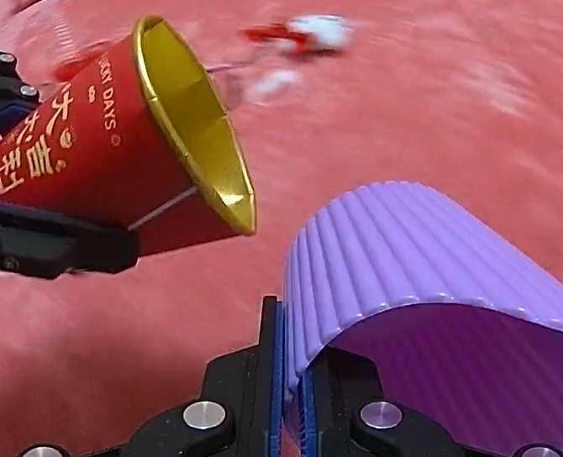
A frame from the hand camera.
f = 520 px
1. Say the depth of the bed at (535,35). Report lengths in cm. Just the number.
41
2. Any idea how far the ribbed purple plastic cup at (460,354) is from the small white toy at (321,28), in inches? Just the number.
16
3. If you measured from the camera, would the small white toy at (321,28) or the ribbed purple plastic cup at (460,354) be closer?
ribbed purple plastic cup
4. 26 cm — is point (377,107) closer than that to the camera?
Nope.
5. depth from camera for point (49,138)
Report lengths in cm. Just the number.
14
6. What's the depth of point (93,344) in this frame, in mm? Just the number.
294
